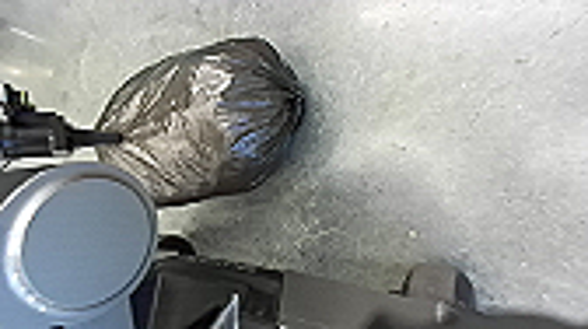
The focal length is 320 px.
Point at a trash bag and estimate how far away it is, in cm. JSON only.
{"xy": [204, 113], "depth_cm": 45.9}
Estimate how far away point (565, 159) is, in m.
0.392
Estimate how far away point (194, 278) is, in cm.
45.2
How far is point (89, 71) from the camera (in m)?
1.048
